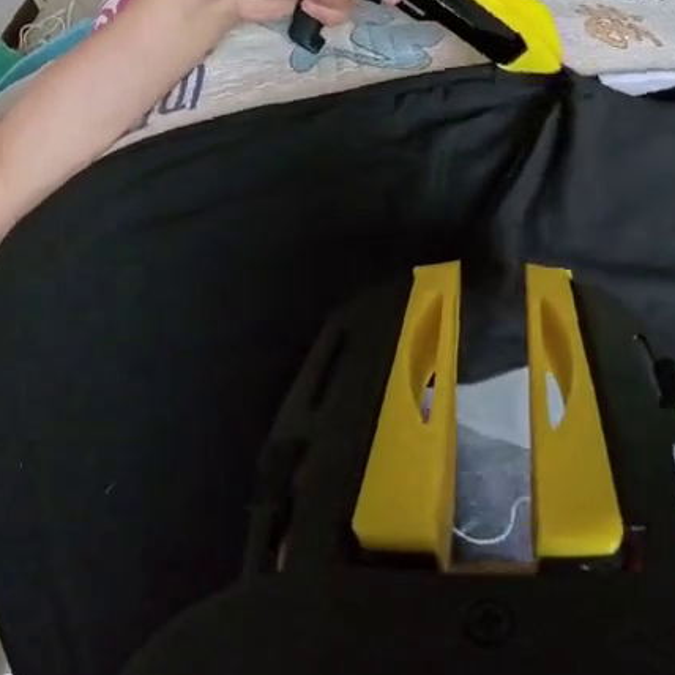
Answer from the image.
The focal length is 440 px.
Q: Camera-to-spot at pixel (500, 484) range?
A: That's 16.9 centimetres.
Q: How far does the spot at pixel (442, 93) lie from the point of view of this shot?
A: The spot at pixel (442, 93) sits about 22.7 centimetres away.
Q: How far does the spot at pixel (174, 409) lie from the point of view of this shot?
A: Close to 20.1 centimetres.
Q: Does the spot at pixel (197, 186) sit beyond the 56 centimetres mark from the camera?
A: no
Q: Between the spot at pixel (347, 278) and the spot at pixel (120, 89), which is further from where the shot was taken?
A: The farther one is the spot at pixel (120, 89).
